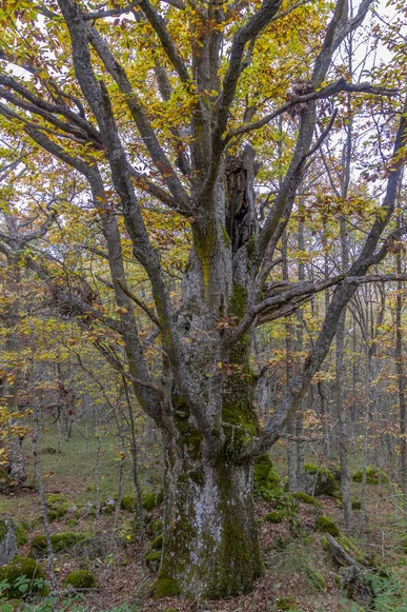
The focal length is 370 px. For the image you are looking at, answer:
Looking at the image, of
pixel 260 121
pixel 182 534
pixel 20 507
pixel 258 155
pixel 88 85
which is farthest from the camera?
pixel 20 507

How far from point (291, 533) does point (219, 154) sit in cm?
645

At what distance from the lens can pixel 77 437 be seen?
75.3 feet

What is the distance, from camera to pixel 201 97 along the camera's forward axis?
471cm

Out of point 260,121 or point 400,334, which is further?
point 400,334

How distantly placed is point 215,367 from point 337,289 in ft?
5.80

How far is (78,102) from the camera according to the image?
4.27 m

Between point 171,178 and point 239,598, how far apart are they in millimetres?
5074

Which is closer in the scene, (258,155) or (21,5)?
(21,5)

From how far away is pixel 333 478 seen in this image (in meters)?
11.5

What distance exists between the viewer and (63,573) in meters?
6.39

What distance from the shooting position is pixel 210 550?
4.46 metres

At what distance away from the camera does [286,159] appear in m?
7.49

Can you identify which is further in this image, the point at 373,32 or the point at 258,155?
the point at 258,155

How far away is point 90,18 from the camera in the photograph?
11.9ft

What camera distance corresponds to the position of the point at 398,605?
6.79 ft

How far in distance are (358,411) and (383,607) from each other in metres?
21.5

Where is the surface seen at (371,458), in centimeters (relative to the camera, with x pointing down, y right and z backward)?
(782, 863, -1914)

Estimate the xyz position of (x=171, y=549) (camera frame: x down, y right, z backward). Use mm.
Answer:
(3049, -397, -4672)

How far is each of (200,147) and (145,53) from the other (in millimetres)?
1463

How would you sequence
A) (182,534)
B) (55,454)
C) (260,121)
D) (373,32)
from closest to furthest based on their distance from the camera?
(260,121) < (182,534) < (373,32) < (55,454)

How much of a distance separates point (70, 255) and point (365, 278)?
414cm

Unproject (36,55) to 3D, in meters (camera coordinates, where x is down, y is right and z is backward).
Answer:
(-2.97, -1.99, -4.37)
